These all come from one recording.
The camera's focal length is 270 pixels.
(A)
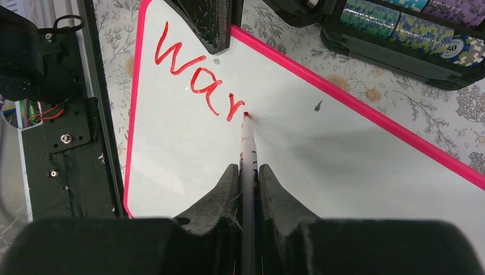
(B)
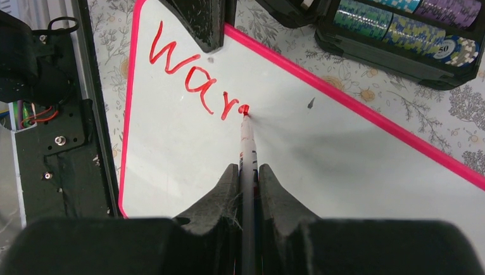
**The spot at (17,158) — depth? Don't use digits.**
Forty-two centimetres

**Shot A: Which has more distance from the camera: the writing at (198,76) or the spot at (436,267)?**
The writing at (198,76)

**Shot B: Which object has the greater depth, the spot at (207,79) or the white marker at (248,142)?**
The spot at (207,79)

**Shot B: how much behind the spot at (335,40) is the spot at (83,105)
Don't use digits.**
Six centimetres

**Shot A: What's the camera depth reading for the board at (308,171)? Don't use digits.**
Twenty centimetres

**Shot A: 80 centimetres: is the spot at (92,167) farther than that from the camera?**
No

